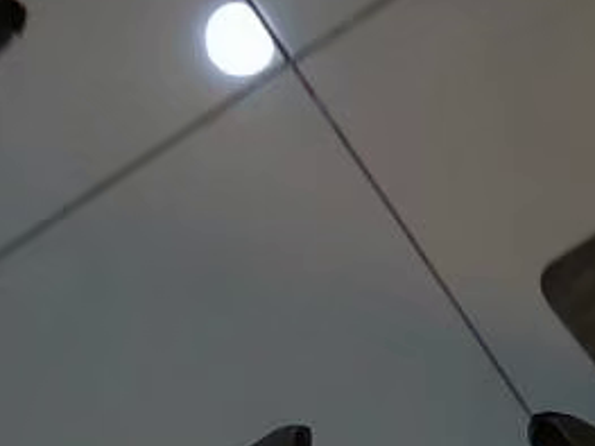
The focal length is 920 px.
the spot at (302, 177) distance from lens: 0.624 meters.
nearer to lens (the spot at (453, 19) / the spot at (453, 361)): The spot at (453, 19).
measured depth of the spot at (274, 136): 0.613 meters.
